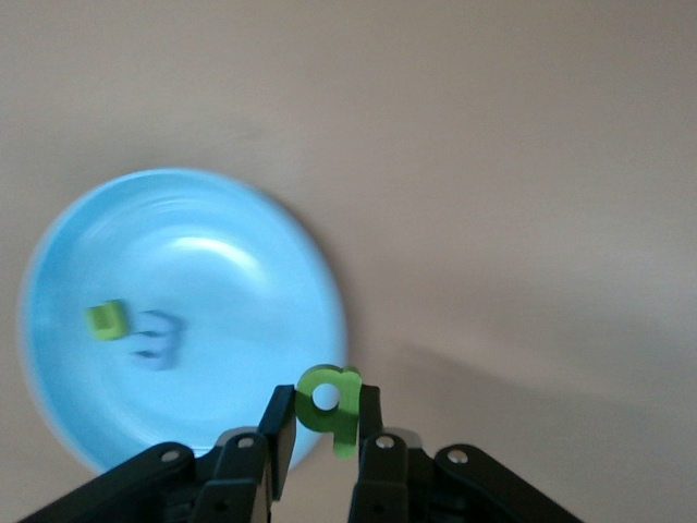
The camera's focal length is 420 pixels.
Let me check the distance from the blue plate at pixel (240, 251) to point (56, 149). Tell me briefly.
=> That's roughly 14.5 cm.
Let me check the distance from point (329, 245) to point (303, 222). Tell me briefly.
=> That's roughly 2.1 cm.
Let me check the distance from point (269, 266) to point (160, 98). Tell me briefly.
=> That's roughly 12.8 cm.
Let me check the distance from point (68, 184) to point (294, 81). Tell me briefly.
=> That's roughly 16.6 cm.
From the camera, how far is the blue plate at pixel (240, 251)? Tell me briefly.
=> Depth: 25.6 cm.
Guess how far point (56, 149) is from the lens. Tell me briefly.
=> It's 27.6 cm away.
Given 10 cm, is point (294, 81) nearer the camera than that?
=> nope
